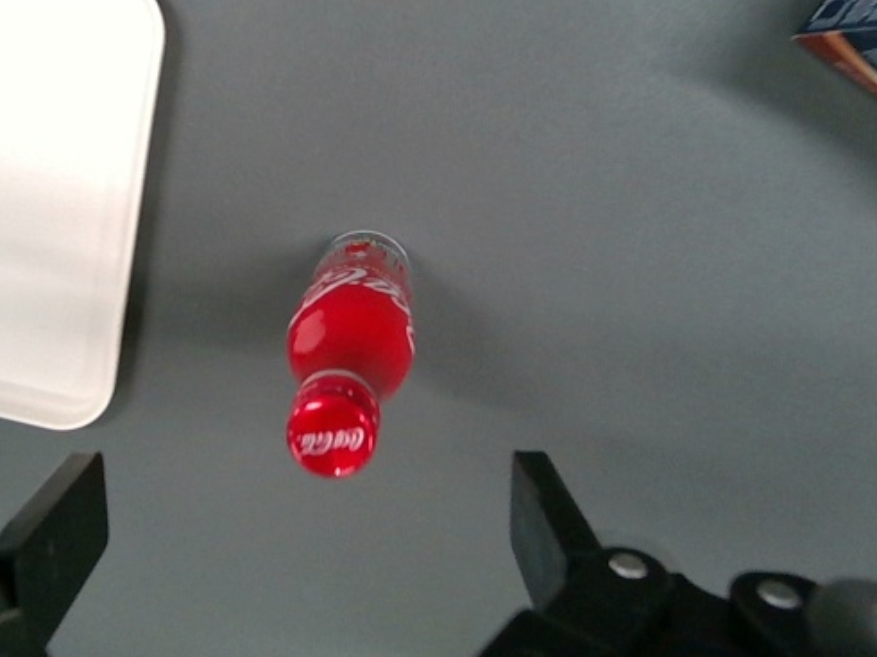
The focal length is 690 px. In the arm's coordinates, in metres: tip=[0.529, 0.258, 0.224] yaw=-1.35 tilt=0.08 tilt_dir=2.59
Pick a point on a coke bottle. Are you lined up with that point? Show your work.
Coke bottle: at (349, 326)
Where the gripper would land: (336, 316)
Offset right in the image: about 0.006 m
Offset up in the image: about -0.002 m
Image right, in the arm's axes = (cos(yaw), sin(yaw)) = (cos(-1.35), sin(-1.35)) = (0.219, -0.976)
Image up, in the arm's axes = (-sin(yaw), cos(yaw)) = (0.976, 0.219)
Move = offset right * image right + offset up * image up = 0.006 * (0.219, -0.976) + (-0.002) * (0.976, 0.219) = (-0.001, -0.006) m
Goal = tip + move = (0.529, 0.258) + (-0.001, -0.006) = (0.528, 0.252) m
Length of the move = sqrt((-0.001)^2 + (-0.006)^2) = 0.006 m
Lined up (within 0.02 m)? 0.006 < 0.02, so yes
